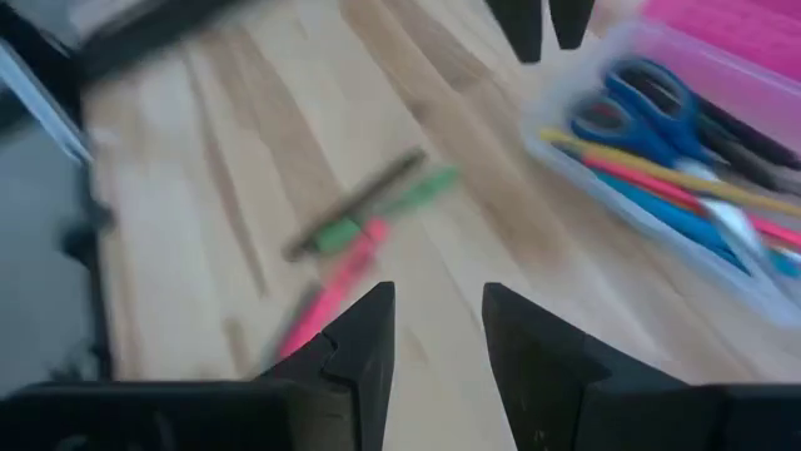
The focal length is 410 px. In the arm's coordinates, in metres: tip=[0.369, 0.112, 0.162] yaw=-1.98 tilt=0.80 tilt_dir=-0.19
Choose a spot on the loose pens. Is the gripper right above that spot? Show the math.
Loose pens: at (357, 232)
Where the gripper would land: (476, 362)
Error right in the picture ~ -0.088 m
Error up in the picture ~ 0.102 m
Picture right, in the arm's axes = (cos(yaw), sin(yaw)) = (cos(-1.98), sin(-1.98)) = (-0.398, -0.917)
Picture up, in the arm's axes = (-sin(yaw), cos(yaw)) = (0.917, -0.398)
Move = error right * picture right + error up * picture up = -0.088 * (-0.398, -0.917) + 0.102 * (0.917, -0.398) = (0.129, 0.040) m
Goal = tip + move = (0.369, 0.112) + (0.129, 0.040) = (0.498, 0.152) m
Length of the move = sqrt(0.129**2 + 0.040**2) = 0.135 m
Lined up (within 0.02 m)? 0.135 >= 0.02, so no
